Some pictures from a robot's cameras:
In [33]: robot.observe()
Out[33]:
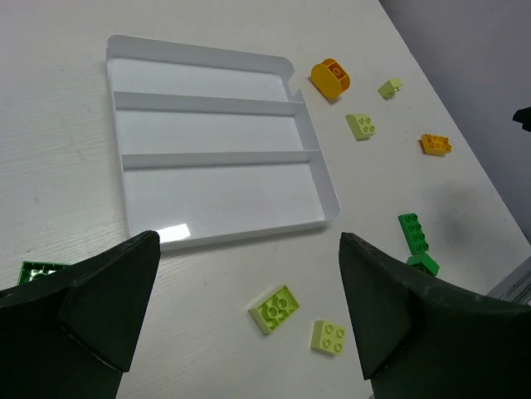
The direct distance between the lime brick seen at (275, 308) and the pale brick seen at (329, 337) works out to 0.077 m.
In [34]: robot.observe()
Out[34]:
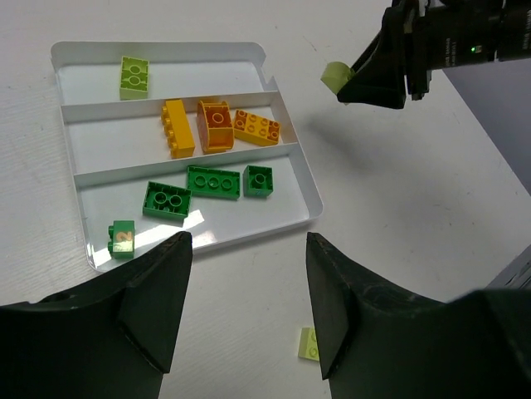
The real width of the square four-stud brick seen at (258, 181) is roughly 0.037 m.
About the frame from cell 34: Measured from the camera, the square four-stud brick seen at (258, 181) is 0.408 m away.
